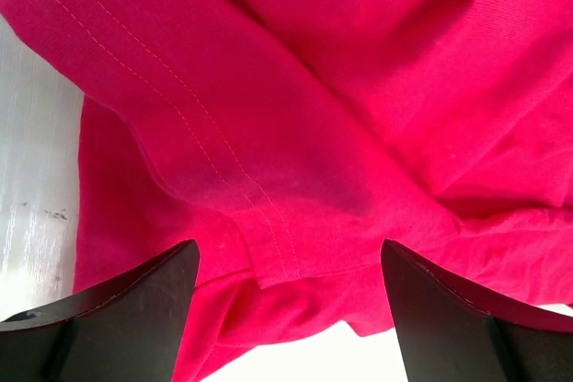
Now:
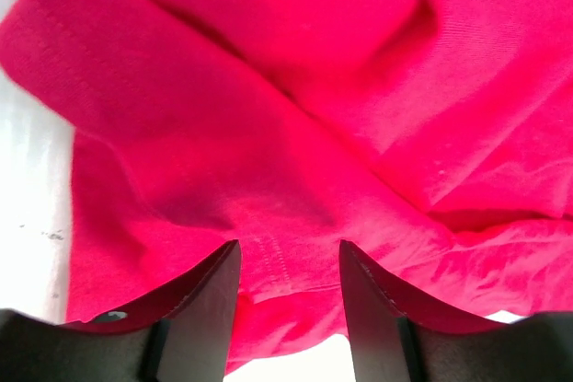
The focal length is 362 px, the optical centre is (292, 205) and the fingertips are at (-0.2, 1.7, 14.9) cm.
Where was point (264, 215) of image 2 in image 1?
[279, 195]
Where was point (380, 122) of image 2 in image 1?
[398, 101]
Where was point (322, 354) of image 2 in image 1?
[328, 342]
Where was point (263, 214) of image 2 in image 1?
[278, 193]
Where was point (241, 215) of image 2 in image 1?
[255, 194]
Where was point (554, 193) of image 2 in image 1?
[556, 182]
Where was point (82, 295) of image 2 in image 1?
[88, 278]
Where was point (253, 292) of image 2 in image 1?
[261, 276]
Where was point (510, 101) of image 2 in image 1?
[526, 85]
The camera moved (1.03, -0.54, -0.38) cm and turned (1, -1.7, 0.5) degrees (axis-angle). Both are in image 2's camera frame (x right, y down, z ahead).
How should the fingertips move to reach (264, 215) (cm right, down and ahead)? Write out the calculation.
Match in image 1: (279, 195)
Lens distortion: small
Corrected for the turn = (279, 195) rotated by (-1, 1.7, -0.5) degrees = (290, 201)
Parallax in x = 290 − 264 = 26 px
Pixels from centre = 290 − 292 = -2 px
Depth = (focal length × move right − pixels from centre × move ahead) / parallax = (362 × 1.03 − (-2) × (-0.38)) / 26 = (372.86 − 0.76) / 26 = 372.1 / 26 = 14.3 cm
Right of the camera = (x − centre x) × depth / focal length = (264 − 292) × 14.3 / 362 = -1.1 cm
Down from the camera = (y − centre y) × depth / focal length = (215 − 205) × 14.3 / 362 = 0.4 cm
From the fingertips = (right, down, depth) − fingertips = (-1.1, 0.4, 14.3) − (-0.2, 1.7, 14.9) = (-0.9, -1.3, -0.6) cm
Between the fingers? maybe
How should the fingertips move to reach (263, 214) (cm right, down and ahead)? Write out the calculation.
Match in image 1: (278, 193)
Lens distortion: small
Corrected for the turn = (278, 193) rotated by (-1, 1.7, -0.5) degrees = (289, 199)
Parallax in x = 289 − 263 = 26 px
Pixels from centre = 289 − 292 = -3 px
Depth = (focal length × move right − pixels from centre × move ahead) / parallax = (362 × 1.03 − (-3) × (-0.38)) / 26 = (372.86 − 1.14) / 26 = 371.72 / 26 = 14.3 cm
Right of the camera = (x − centre x) × depth / focal length = (263 − 292) × 14.3 / 362 = -1.1 cm
Down from the camera = (y − centre y) × depth / focal length = (214 − 205) × 14.3 / 362 = 0.4 cm
From the fingertips = (right, down, depth) − fingertips = (-1.1, 0.4, 14.3) − (-0.2, 1.7, 14.9) = (-0.9, -1.3, -0.6) cm
Between the fingers? maybe
